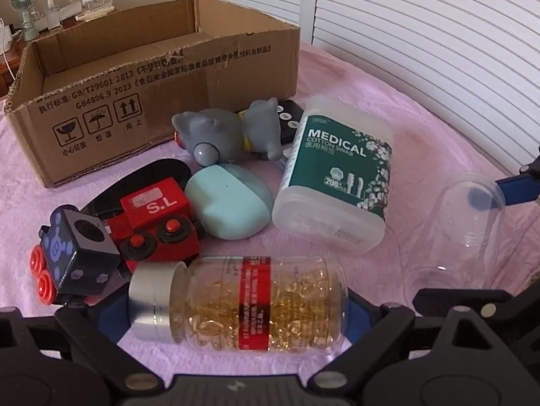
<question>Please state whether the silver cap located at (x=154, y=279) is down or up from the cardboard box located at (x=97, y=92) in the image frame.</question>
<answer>down</answer>
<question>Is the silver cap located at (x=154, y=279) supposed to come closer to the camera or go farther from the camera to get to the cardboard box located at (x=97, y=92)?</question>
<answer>farther</answer>
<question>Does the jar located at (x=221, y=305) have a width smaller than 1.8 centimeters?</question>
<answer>nope</answer>
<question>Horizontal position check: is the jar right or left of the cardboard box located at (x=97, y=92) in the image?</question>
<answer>right</answer>
